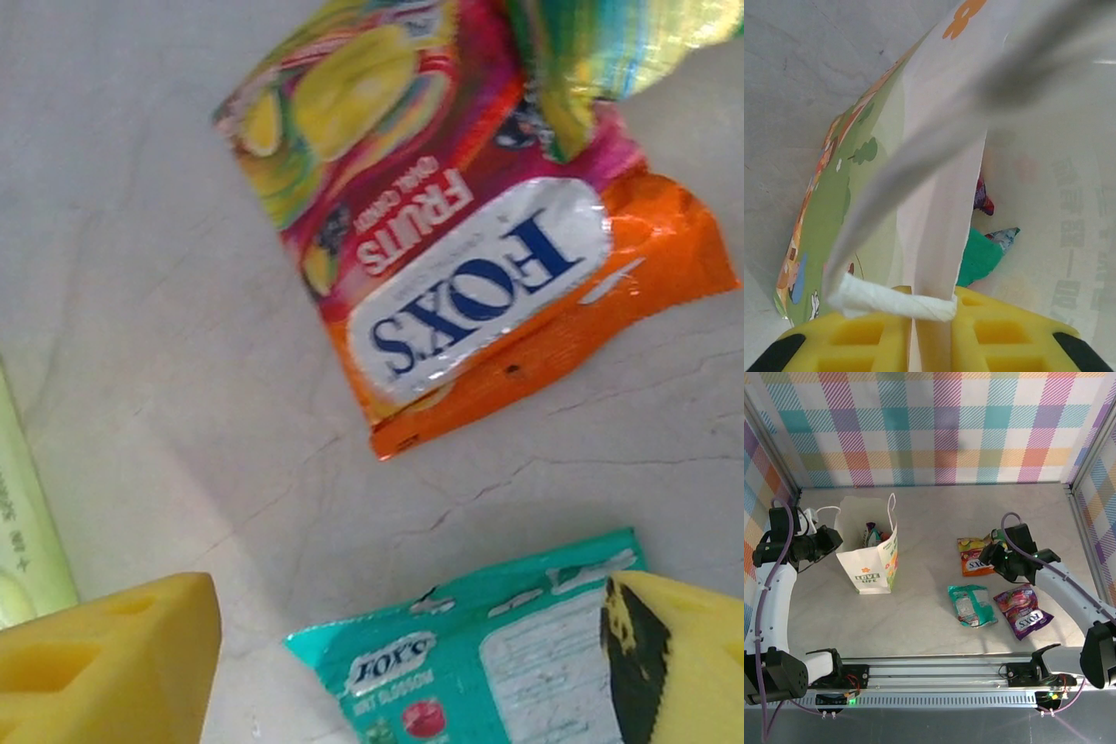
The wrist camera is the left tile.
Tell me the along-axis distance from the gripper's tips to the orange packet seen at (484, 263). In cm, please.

About 10.5 cm.

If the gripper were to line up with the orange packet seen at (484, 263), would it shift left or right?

Right.

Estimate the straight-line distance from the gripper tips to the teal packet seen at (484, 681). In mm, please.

About 117 mm.

